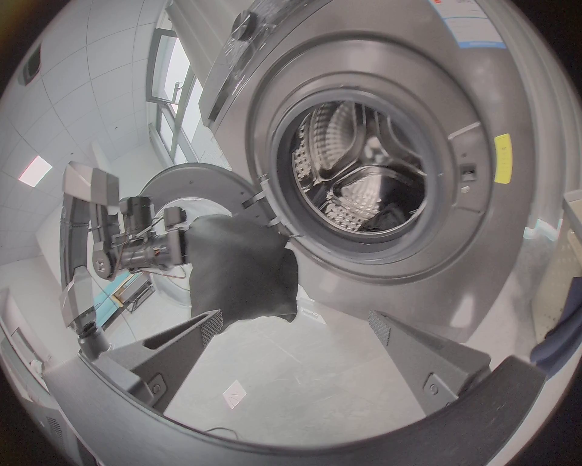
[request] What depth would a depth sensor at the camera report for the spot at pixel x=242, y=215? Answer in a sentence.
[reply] The distance from the camera to the spot at pixel x=242, y=215 is 37.2cm.
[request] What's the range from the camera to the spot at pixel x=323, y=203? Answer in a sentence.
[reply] In camera coordinates, the spot at pixel x=323, y=203 has a depth of 59.0cm.
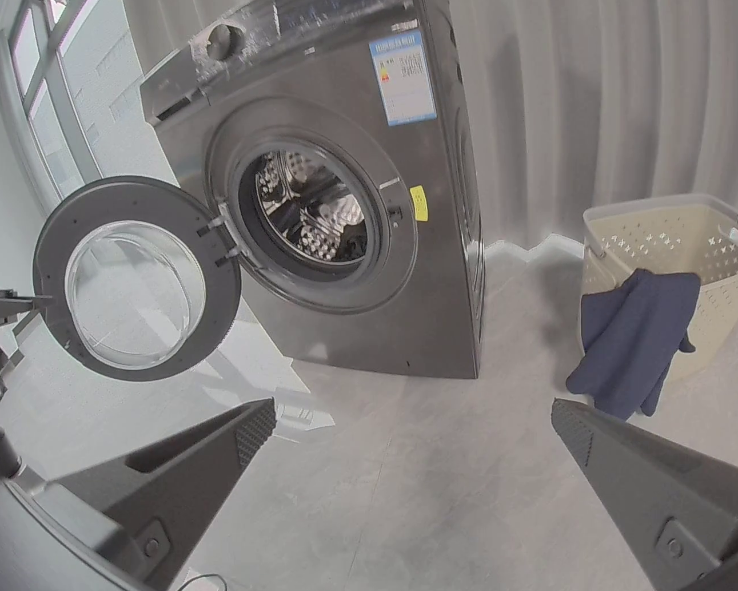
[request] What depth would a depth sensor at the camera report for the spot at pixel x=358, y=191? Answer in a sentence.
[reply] The distance from the camera to the spot at pixel x=358, y=191 is 44.3cm.
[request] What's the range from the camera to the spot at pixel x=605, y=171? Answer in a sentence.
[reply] In camera coordinates, the spot at pixel x=605, y=171 has a depth of 67.7cm.
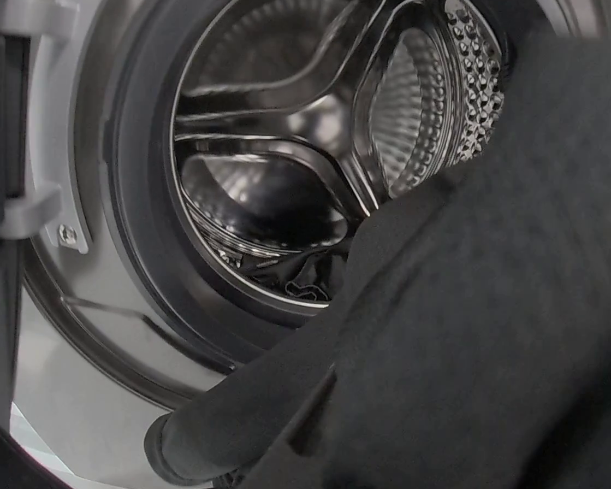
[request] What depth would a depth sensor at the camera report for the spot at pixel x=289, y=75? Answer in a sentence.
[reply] The distance from the camera to the spot at pixel x=289, y=75 is 34.9cm.
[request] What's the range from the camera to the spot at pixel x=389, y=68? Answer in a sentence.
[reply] In camera coordinates, the spot at pixel x=389, y=68 has a depth of 36.4cm.
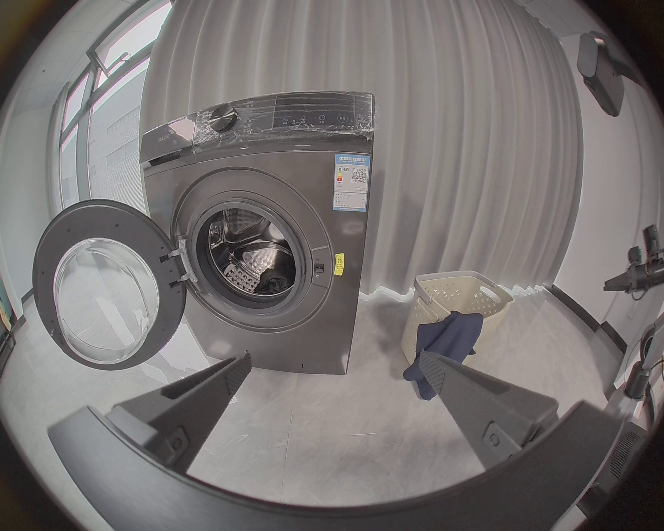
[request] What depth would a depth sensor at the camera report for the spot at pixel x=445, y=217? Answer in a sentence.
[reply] The distance from the camera to the spot at pixel x=445, y=217 is 87.8cm.
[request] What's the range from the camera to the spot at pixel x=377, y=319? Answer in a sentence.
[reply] In camera coordinates, the spot at pixel x=377, y=319 has a depth of 92.1cm.
